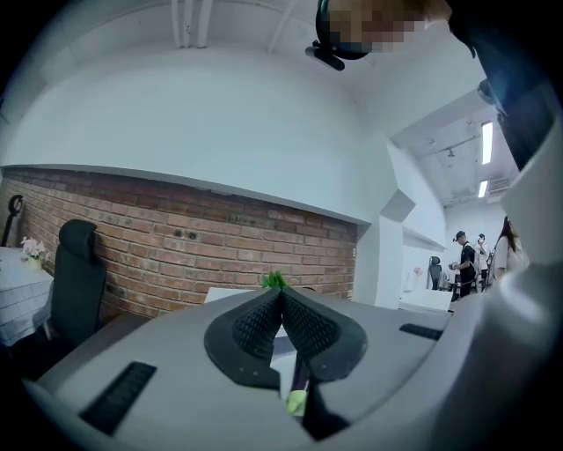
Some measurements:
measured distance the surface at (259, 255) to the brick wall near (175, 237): 0.400m
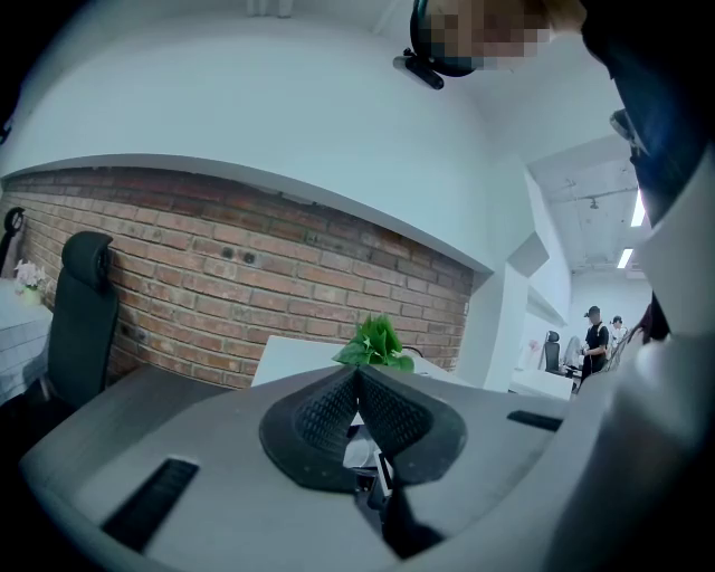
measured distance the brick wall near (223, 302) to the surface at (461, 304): 1.035m
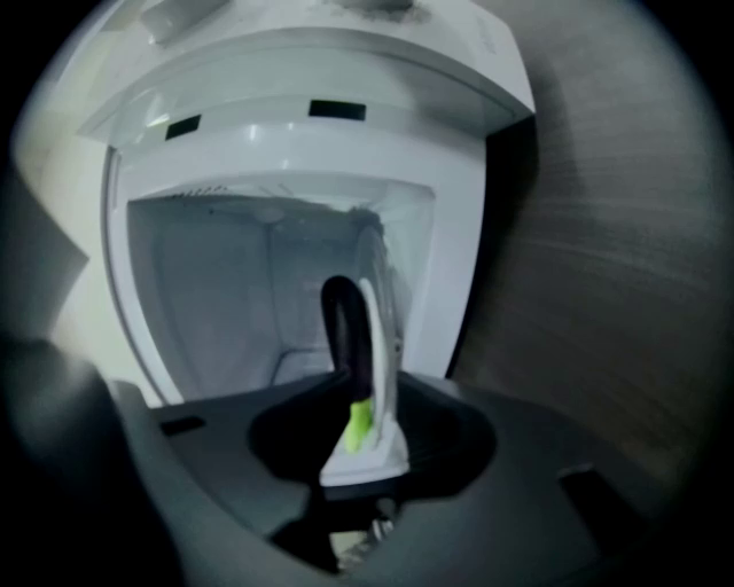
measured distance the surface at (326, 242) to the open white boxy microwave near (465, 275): 0.262m
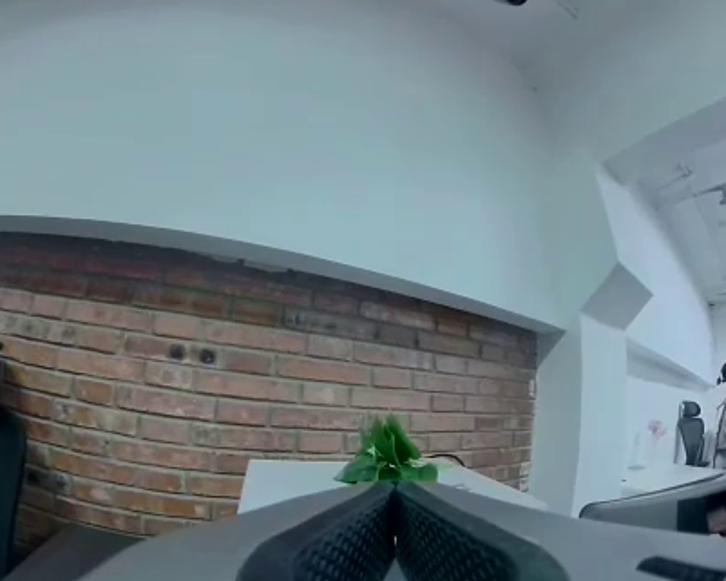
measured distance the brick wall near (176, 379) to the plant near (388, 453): 0.478m
